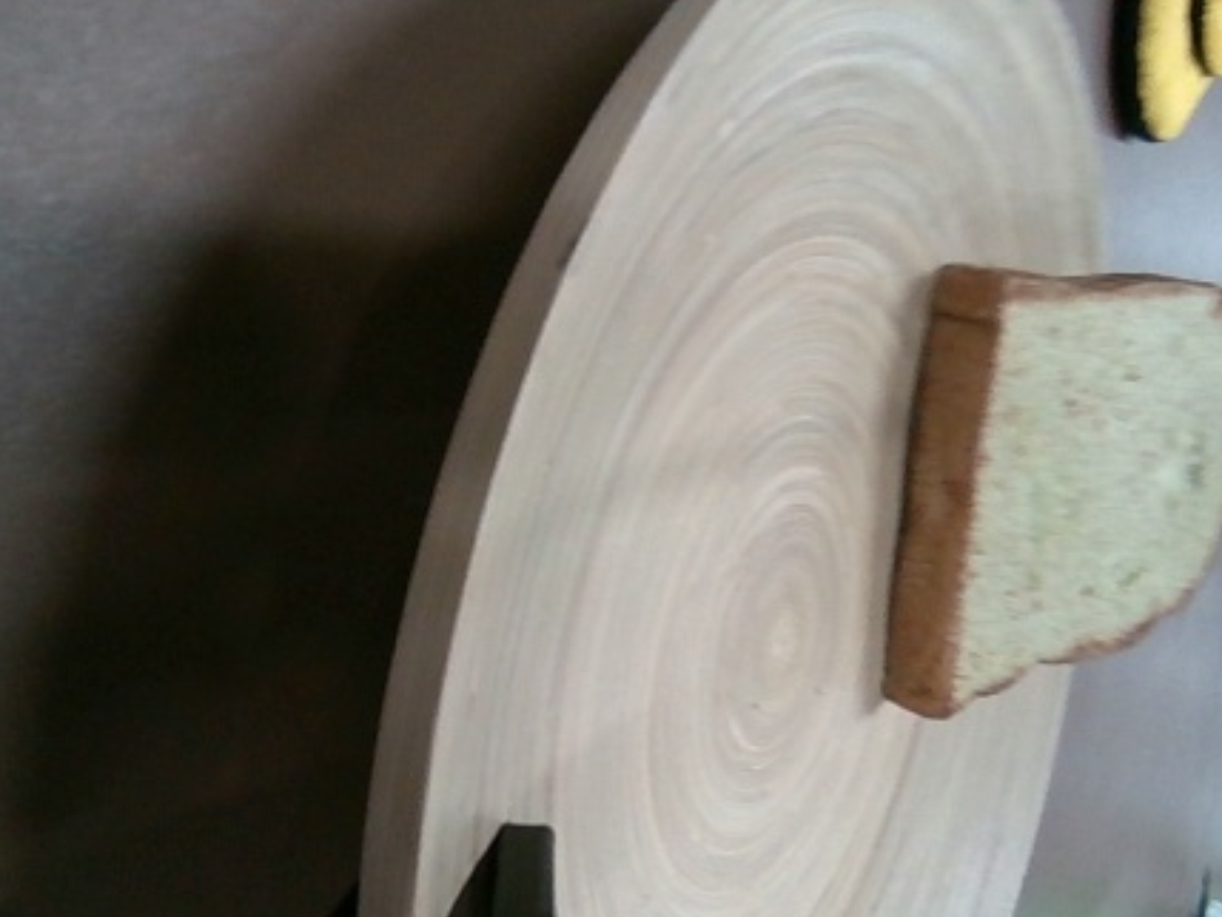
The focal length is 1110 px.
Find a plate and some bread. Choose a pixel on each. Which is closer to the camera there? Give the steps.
Plate: pixel (750, 494), depth ≈ 22.3 cm
Bread: pixel (1078, 477), depth ≈ 29.0 cm
Compare the depths: 22.3 < 29.0
Closer to the camera: plate
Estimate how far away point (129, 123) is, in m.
0.13
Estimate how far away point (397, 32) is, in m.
0.16
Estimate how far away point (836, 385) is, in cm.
24.1
